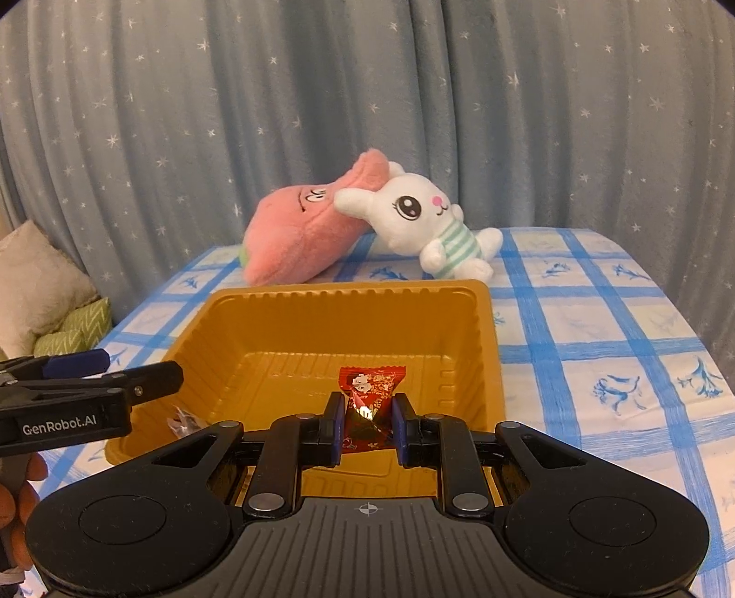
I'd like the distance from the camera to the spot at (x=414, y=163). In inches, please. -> 21 in, roughly.
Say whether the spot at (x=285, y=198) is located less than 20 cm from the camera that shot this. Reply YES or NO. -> NO
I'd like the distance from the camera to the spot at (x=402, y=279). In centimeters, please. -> Depth: 46 cm.
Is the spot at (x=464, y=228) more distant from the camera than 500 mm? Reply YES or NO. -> NO
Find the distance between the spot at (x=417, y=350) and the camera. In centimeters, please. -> The camera is 31 cm from the spot at (x=417, y=350).
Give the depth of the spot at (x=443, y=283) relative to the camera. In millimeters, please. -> Estimated at 286 mm.
